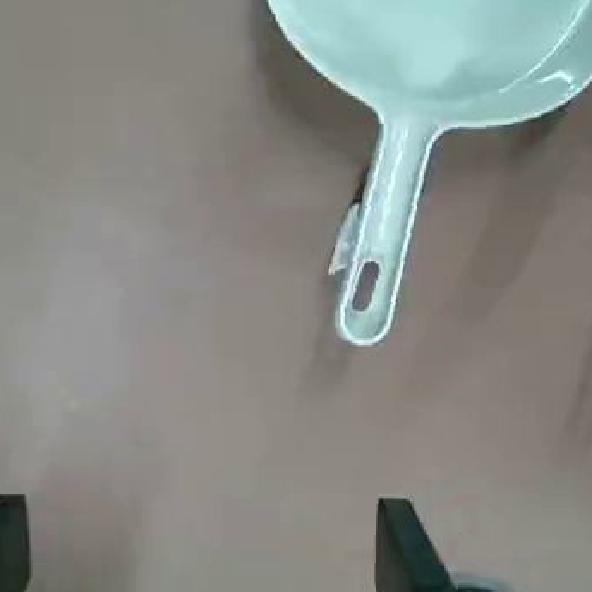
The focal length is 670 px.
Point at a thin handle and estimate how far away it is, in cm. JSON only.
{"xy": [388, 206], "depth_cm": 36.9}
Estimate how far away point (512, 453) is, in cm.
48.7
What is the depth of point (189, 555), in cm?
51.3
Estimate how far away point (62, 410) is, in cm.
48.1
